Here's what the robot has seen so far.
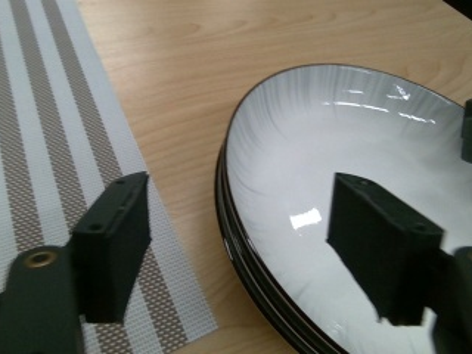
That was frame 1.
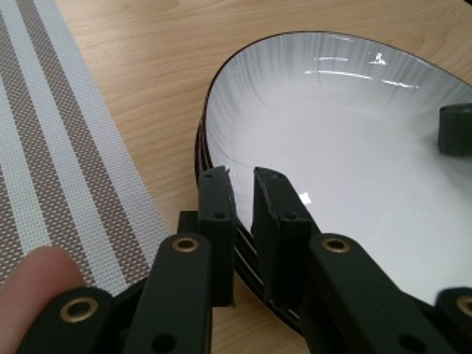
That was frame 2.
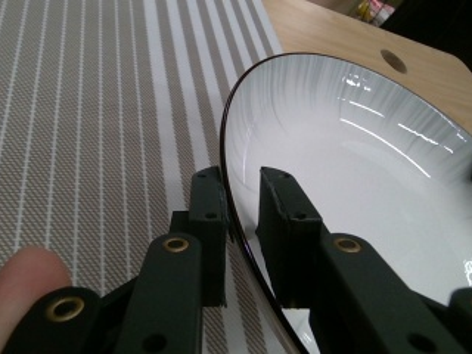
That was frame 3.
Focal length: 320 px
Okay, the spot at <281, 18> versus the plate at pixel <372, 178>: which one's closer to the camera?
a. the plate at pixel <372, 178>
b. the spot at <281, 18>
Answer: a
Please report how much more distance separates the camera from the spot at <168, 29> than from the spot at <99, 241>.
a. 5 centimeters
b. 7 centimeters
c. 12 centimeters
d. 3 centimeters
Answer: c
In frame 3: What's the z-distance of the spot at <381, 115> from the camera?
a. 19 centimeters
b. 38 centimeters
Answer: a
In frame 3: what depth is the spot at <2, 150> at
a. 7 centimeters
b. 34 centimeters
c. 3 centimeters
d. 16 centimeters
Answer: d
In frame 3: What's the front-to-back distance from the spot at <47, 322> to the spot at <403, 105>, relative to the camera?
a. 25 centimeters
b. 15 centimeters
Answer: b
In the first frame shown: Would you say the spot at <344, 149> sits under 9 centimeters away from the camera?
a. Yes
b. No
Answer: b
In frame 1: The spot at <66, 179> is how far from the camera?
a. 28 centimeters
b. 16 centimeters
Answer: b
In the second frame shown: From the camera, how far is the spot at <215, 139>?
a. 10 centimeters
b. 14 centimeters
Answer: b
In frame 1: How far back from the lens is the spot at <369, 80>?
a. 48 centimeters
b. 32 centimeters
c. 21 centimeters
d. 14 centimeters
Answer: c
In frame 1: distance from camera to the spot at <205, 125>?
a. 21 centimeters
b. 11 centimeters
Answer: a
